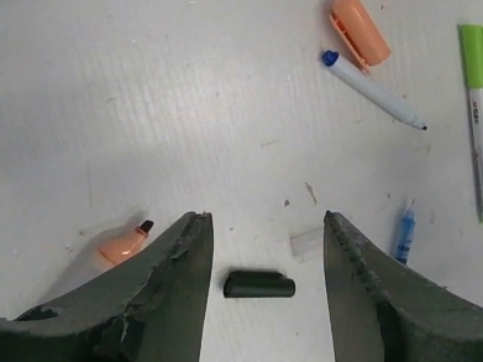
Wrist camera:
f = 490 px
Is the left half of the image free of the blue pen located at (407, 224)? yes
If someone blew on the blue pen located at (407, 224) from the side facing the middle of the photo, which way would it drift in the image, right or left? right
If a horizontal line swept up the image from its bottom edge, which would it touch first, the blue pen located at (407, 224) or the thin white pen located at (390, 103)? the blue pen
